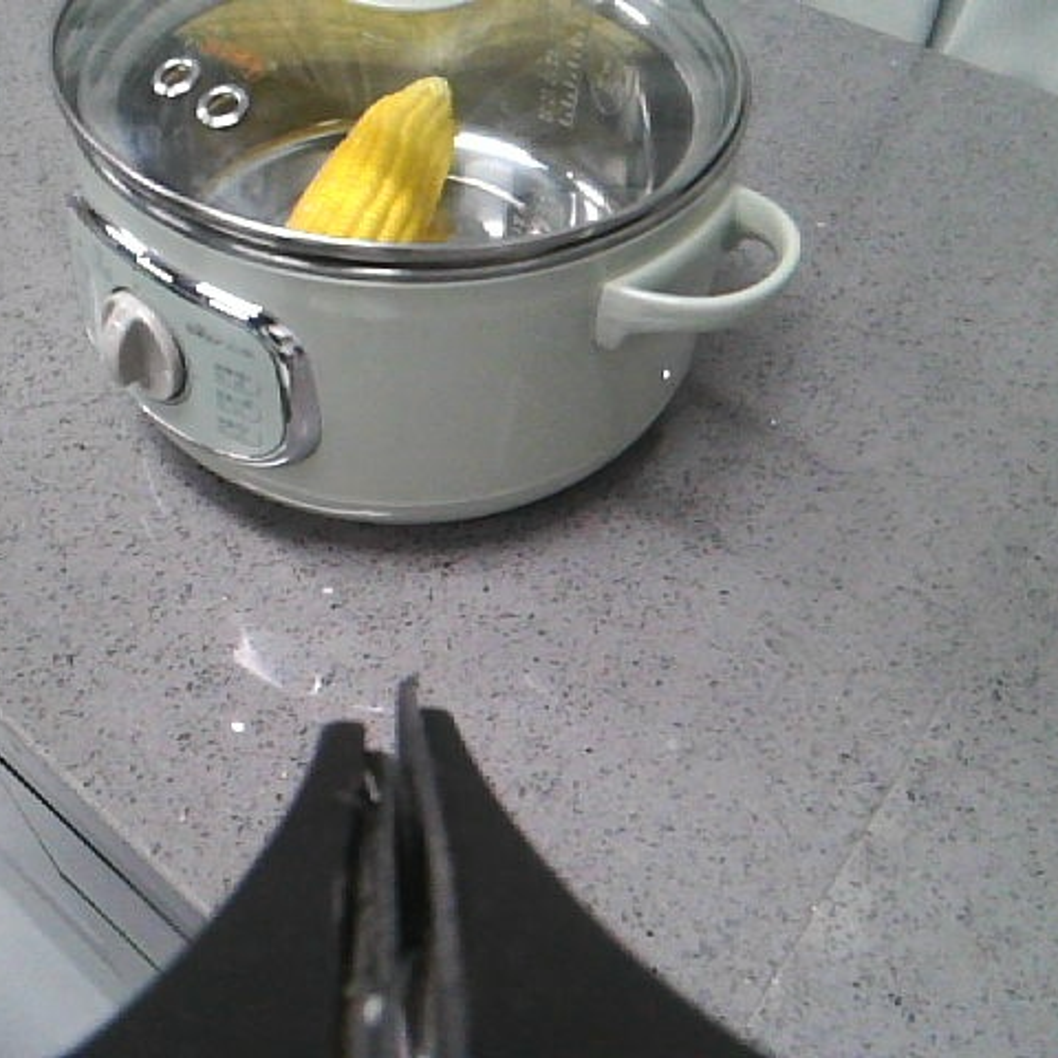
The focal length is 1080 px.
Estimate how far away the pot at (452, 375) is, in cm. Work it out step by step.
Real size ≈ 23.8 cm
Edges: (76, 261), (796, 261)
Size in pixels = 796 − 76 = 720 px
Distance from the camera = focal length × real size ÷ size in pixels = 1080 × 23.8 ÷ 720 = 35.7 cm
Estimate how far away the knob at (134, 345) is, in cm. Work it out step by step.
Real size ≈ 3.7 cm
Edges: (108, 301), (167, 399)
Size in pixels = √((167 − 108)² + (399 − 301)²) = 114 px
Distance from the camera = focal length × real size ÷ size in pixels = 1080 × 3.7 ÷ 114 = 35.1 cm
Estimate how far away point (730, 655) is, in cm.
38.8
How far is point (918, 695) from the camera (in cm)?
37.8
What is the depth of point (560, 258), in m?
0.317
